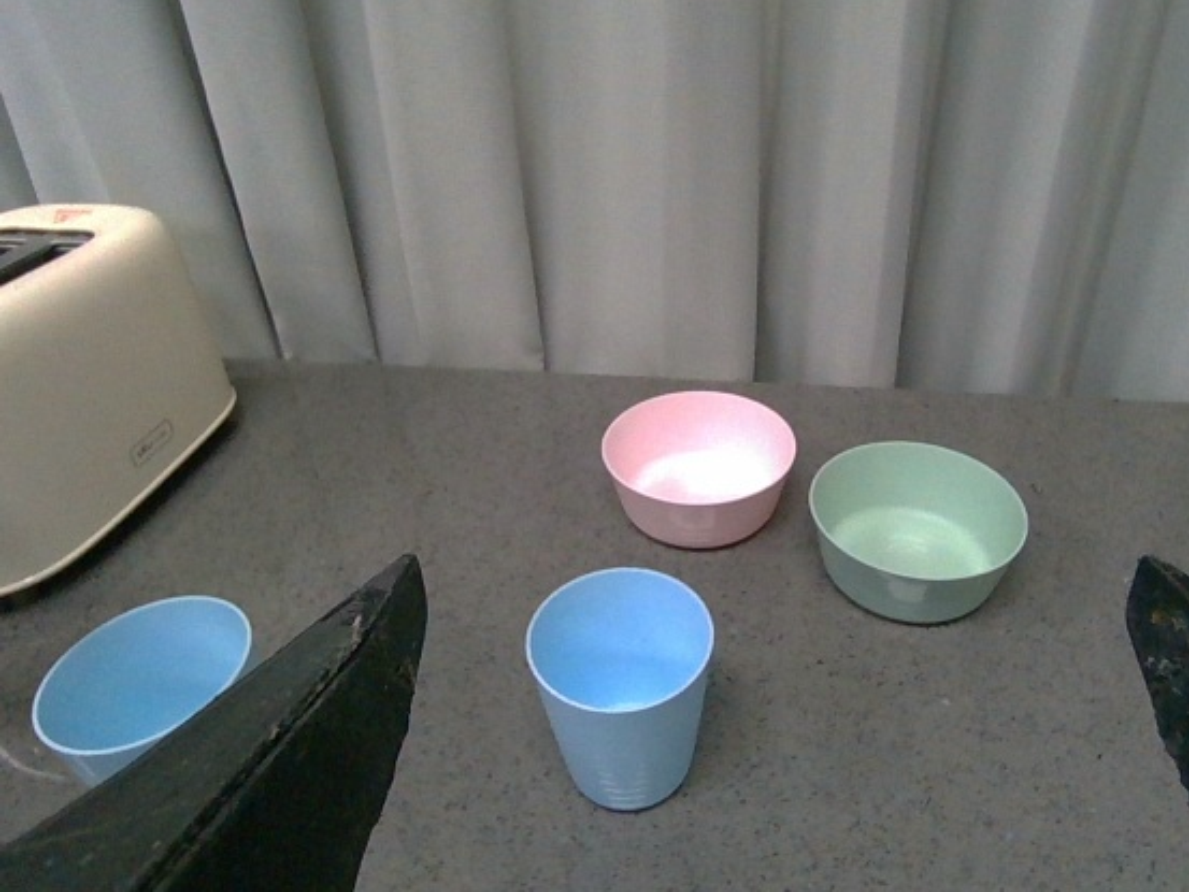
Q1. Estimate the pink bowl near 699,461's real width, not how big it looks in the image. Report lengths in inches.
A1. 4.4

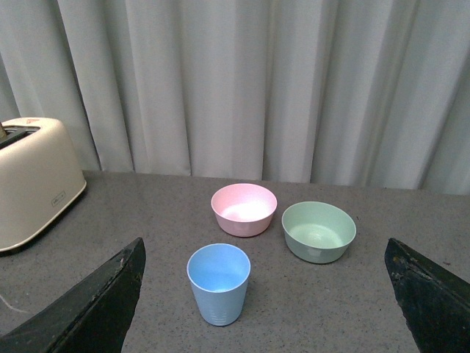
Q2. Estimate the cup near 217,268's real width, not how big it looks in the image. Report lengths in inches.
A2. 2.5

